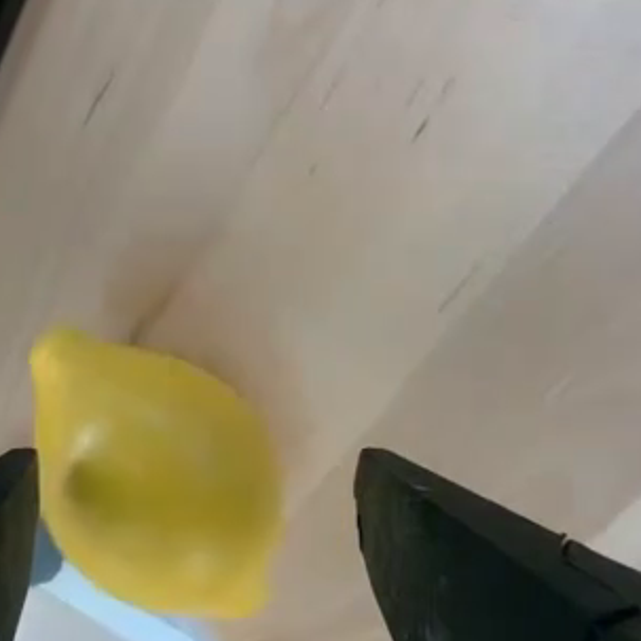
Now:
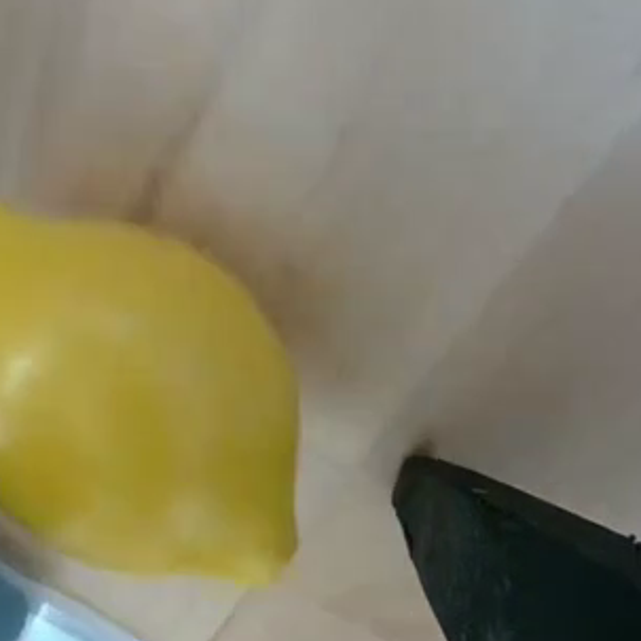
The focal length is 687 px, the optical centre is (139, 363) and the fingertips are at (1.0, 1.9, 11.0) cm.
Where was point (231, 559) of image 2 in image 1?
[229, 593]
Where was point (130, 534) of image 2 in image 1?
[155, 575]
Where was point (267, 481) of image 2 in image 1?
[257, 539]
